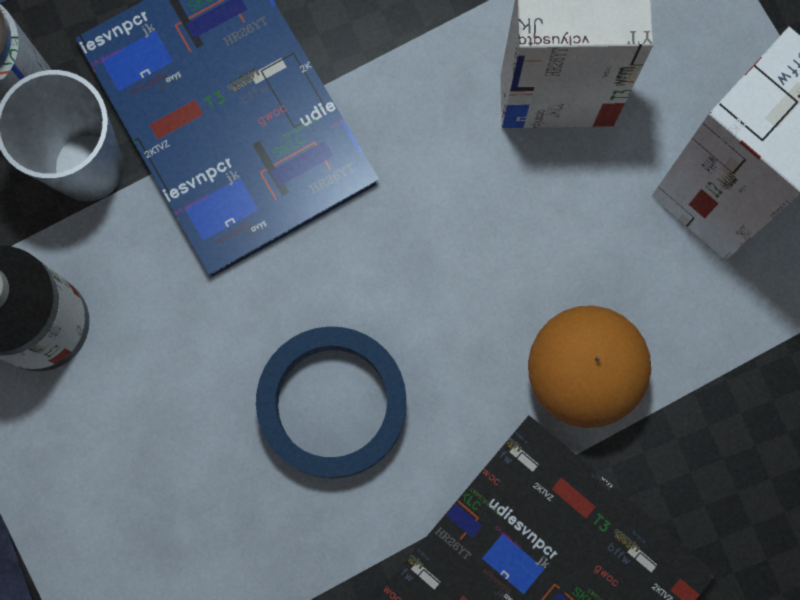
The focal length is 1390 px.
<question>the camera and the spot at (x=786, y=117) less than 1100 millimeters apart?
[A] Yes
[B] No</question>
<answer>[A] Yes</answer>
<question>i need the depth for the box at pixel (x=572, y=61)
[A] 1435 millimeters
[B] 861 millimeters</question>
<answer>[B] 861 millimeters</answer>
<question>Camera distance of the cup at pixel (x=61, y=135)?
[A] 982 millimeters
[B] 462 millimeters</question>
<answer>[A] 982 millimeters</answer>
